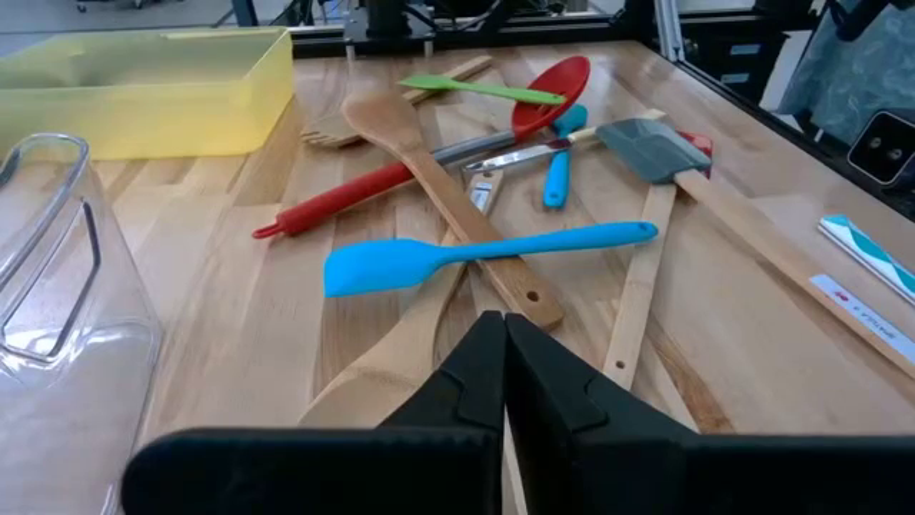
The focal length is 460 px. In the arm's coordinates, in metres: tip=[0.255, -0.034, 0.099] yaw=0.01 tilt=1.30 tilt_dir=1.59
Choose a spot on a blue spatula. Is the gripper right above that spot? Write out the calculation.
Blue spatula: at (379, 265)
Where the gripper would land: below the picture
Offset right in the picture ≈ -0.058 m
Offset up in the picture ≈ 0.135 m
Picture right, in the arm's axes = (cos(yaw), sin(yaw)) = (cos(0.01), sin(0.01)) = (1.000, 0.010)
Picture up, in the arm's axes = (-sin(yaw), cos(yaw)) = (-0.010, 1.000)
Move = offset right × picture right + offset up × picture up = -0.058 × (1.000, 0.010) + 0.135 × (-0.010, 1.000) = (-0.059, 0.134) m
New position = tip + move = (0.255, -0.034) + (-0.059, 0.134) = (0.196, 0.100) m
Distance to move = √((-0.059)² + 0.134²) = 0.146 m
Lined up (within 0.02 m)? 0.146 ≥ 0.02, so no
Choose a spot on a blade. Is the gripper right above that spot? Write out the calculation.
Blade: at (525, 155)
Where the gripper would land: below the picture
Offset right in the picture ≈ 0.042 m
Offset up in the picture ≈ 0.293 m
Picture right, in the arm's axes = (cos(yaw), sin(yaw)) = (cos(0.01), sin(0.01)) = (1.000, 0.010)
Picture up, in the arm's axes = (-sin(yaw), cos(yaw)) = (-0.010, 1.000)
Move = offset right × picture right + offset up × picture up = 0.042 × (1.000, 0.010) + 0.293 × (-0.010, 1.000) = (0.039, 0.293) m
New position = tip + move = (0.255, -0.034) + (0.039, 0.293) = (0.294, 0.259) m
Distance to move = √(0.039² + 0.293²) = 0.296 m
Lined up (within 0.02 m)? 0.296 ≥ 0.02, so no
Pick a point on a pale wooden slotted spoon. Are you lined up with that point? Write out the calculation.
Pale wooden slotted spoon: at (329, 130)
Where the gripper would land: below the picture
Offset right in the picture ≈ -0.137 m
Offset up in the picture ≈ 0.352 m
Picture right, in the arm's axes = (cos(yaw), sin(yaw)) = (cos(0.01), sin(0.01)) = (1.000, 0.010)
Picture up, in the arm's axes = (-sin(yaw), cos(yaw)) = (-0.010, 1.000)
Move = offset right × picture right + offset up × picture up = -0.137 × (1.000, 0.010) + 0.352 × (-0.010, 1.000) = (-0.141, 0.351) m
New position = tip + move = (0.255, -0.034) + (-0.141, 0.351) = (0.114, 0.317) m
Distance to move = √((-0.141)² + 0.351²) = 0.378 m
Lined up (within 0.02 m)? 0.378 ≥ 0.02, so no
